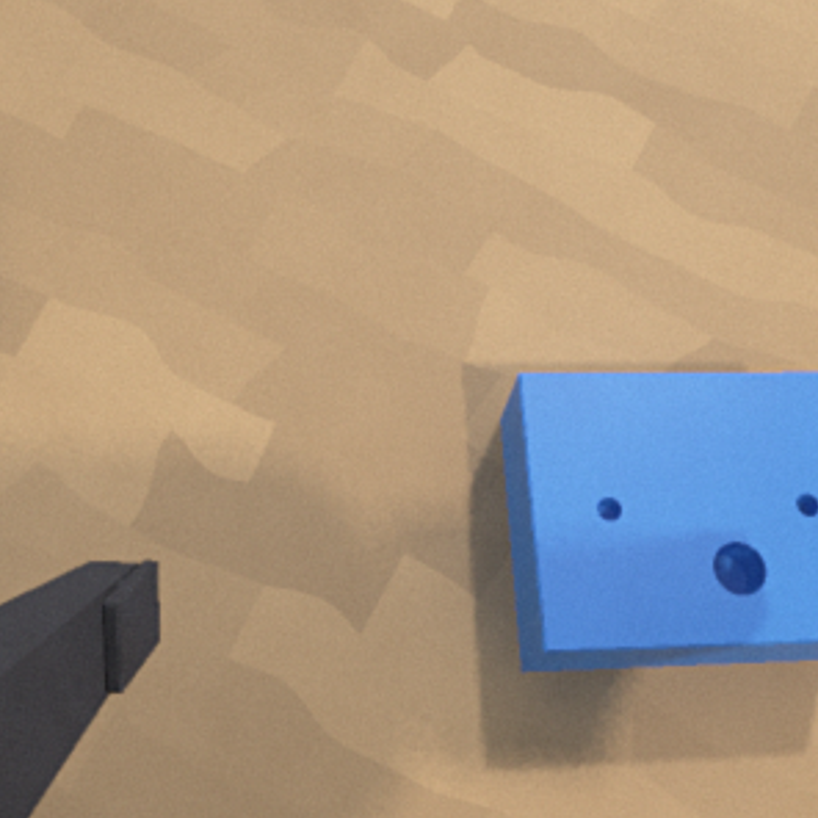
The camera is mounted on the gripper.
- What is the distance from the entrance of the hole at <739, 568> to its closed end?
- 0.9 cm
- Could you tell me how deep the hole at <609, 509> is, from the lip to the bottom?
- 0.5 cm
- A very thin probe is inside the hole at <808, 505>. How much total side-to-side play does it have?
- 0.5 cm
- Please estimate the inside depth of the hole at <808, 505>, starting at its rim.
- 0.5 cm
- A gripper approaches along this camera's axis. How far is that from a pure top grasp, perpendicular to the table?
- 24°
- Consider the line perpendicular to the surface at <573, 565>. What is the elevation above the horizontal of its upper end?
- 90°
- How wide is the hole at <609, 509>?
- 0.5 cm
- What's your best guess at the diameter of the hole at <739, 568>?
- 1.0 cm
